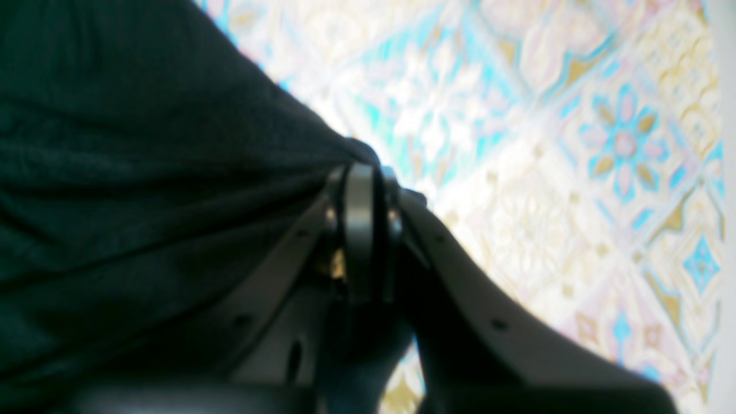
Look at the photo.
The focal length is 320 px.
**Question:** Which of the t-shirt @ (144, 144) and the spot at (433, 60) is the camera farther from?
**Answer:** spot at (433, 60)

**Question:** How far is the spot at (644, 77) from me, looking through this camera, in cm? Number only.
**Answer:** 20

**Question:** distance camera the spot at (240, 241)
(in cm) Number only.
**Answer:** 13

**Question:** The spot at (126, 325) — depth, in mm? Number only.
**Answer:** 125

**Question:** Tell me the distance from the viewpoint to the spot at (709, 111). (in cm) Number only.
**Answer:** 20

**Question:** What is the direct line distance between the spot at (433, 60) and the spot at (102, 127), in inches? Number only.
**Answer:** 6

